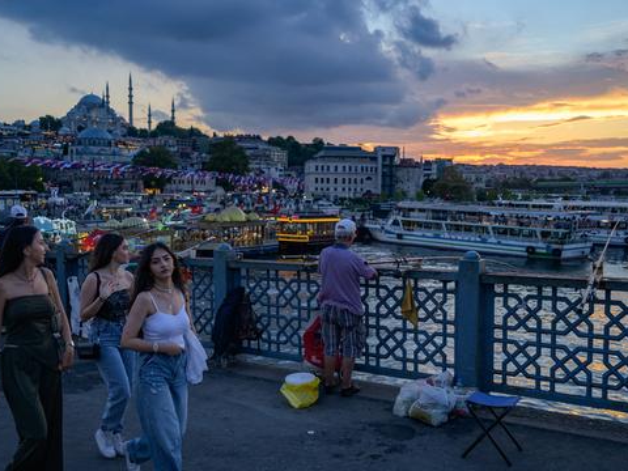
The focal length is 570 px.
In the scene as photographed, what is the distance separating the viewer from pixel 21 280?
136 inches

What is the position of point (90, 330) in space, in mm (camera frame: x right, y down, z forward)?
(-1777, 756, 4487)

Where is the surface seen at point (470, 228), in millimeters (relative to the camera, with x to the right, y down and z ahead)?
(15123, -693, 55733)

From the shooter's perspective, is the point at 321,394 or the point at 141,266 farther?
the point at 321,394

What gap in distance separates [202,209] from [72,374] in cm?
7069

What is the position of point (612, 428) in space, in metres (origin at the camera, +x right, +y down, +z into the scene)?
(2.55, 1.65, 4.95)

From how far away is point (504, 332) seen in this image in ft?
18.1

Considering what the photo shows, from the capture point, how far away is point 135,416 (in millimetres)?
5404

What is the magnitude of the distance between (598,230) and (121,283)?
212ft

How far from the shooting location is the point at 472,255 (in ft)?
18.0

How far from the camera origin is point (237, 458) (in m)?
4.49

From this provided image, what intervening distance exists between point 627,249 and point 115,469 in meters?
59.0

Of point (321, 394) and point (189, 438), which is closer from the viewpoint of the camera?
point (189, 438)

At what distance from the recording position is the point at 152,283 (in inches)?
143

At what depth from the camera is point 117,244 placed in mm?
4559

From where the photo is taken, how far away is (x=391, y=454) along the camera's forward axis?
15.0ft

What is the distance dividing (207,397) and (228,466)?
1605 millimetres

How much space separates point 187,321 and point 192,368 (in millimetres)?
305

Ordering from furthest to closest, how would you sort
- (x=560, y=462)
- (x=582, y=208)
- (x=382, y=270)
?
(x=582, y=208) → (x=382, y=270) → (x=560, y=462)

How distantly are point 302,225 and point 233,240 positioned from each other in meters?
6.87

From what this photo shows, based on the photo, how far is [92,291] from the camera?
174 inches

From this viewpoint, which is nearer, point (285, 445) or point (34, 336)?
point (34, 336)

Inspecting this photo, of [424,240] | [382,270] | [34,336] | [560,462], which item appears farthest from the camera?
[424,240]
